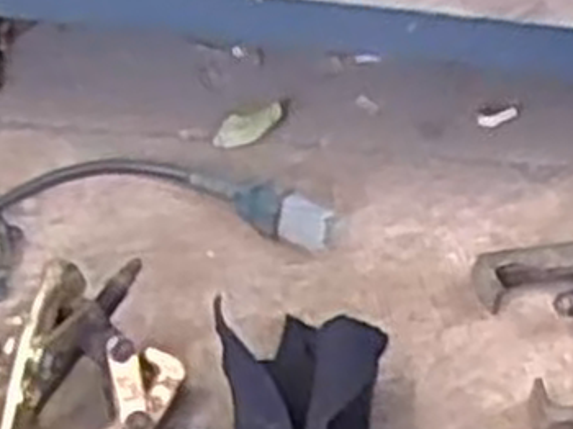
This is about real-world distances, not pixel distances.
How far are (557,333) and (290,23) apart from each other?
0.670 feet

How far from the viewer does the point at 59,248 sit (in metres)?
0.64

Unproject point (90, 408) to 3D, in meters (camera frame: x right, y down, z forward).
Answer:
(-0.089, 0.089, 0.571)

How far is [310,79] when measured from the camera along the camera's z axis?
741 millimetres

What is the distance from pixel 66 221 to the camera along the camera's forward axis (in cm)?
65.0

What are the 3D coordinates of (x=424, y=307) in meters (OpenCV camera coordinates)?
(0.069, 0.046, 0.639)

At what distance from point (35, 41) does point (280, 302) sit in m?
0.23

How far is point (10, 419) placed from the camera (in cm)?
51.7

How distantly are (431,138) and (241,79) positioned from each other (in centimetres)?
11.4

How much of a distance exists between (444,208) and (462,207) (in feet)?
0.04

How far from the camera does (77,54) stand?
73.7 centimetres

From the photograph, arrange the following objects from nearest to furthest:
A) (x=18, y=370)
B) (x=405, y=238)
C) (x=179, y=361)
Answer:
(x=18, y=370)
(x=179, y=361)
(x=405, y=238)

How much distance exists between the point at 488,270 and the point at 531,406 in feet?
0.25

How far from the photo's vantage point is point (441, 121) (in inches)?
29.02

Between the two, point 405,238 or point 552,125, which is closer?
point 405,238

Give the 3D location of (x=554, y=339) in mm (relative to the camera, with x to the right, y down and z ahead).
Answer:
(131, 62, 637)

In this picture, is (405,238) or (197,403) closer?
(197,403)

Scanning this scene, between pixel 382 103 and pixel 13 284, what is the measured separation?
247 mm

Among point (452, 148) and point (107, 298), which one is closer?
point (107, 298)

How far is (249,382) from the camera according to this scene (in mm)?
545

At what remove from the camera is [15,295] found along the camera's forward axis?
1.998ft

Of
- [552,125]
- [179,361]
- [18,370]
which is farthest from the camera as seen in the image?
[552,125]

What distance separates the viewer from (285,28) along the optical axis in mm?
660
